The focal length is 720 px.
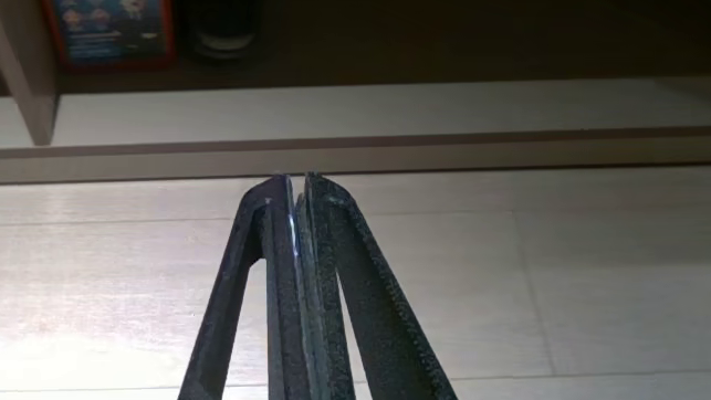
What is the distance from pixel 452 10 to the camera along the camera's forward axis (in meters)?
0.90

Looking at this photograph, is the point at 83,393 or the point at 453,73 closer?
the point at 83,393

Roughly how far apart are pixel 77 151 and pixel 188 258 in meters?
0.17

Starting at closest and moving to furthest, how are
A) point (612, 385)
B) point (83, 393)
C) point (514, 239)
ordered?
1. point (83, 393)
2. point (612, 385)
3. point (514, 239)

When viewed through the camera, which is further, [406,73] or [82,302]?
[406,73]

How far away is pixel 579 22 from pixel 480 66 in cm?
14.3

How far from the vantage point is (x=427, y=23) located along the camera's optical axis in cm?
88.8

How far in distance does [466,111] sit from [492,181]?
9.7 centimetres

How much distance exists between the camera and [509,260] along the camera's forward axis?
0.82m

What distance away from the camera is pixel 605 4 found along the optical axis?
3.062 feet

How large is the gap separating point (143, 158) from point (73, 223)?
10.9 centimetres

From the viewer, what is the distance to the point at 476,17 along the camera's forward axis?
90.2cm

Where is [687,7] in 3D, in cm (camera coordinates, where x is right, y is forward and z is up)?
(38.5, 94.3, 22.7)

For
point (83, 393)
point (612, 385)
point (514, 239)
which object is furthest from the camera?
point (514, 239)

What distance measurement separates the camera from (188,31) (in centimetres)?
78.9

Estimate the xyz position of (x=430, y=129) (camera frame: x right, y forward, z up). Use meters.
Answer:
(0.077, 0.807, 0.075)

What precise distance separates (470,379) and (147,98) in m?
0.45

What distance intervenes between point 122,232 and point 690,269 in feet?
2.02

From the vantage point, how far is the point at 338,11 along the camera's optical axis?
88.6 cm

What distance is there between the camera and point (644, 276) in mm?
830

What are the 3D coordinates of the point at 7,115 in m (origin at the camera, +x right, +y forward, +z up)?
(-0.384, 0.753, 0.095)

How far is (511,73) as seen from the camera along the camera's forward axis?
2.823 feet
